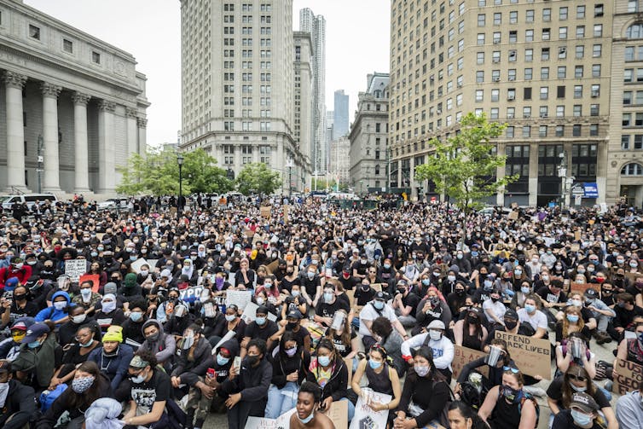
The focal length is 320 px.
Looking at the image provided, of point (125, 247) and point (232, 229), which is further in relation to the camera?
point (232, 229)

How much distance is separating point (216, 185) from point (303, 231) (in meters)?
37.6

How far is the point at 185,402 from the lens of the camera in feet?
20.7

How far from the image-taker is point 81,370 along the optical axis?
15.1 ft

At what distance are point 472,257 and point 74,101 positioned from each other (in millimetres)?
64421

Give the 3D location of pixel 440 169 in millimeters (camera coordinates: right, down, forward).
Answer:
(7776, -2954, 21234)

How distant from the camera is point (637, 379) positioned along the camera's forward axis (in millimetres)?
5961

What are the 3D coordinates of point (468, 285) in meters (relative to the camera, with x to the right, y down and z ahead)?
(4.74, 2.28, 10.46)

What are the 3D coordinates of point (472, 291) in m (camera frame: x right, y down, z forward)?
(4.85, 2.47, 10.46)

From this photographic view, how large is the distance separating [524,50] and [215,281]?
6807cm

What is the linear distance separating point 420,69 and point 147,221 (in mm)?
67801

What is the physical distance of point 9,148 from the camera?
4456 cm

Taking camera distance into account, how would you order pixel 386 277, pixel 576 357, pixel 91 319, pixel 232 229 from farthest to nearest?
pixel 232 229, pixel 386 277, pixel 91 319, pixel 576 357

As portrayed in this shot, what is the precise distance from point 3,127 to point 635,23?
101 m

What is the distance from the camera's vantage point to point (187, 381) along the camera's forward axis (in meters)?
5.75

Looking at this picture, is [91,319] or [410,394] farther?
[91,319]

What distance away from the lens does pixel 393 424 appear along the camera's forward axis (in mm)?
5223

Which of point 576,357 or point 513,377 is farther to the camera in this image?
point 576,357

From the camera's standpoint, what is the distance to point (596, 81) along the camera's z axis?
5584 cm

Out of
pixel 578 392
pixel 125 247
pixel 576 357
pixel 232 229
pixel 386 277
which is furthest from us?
pixel 232 229

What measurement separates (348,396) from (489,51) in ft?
221

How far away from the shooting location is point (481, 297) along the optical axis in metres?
9.62

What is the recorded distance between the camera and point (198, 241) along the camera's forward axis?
17.6 m
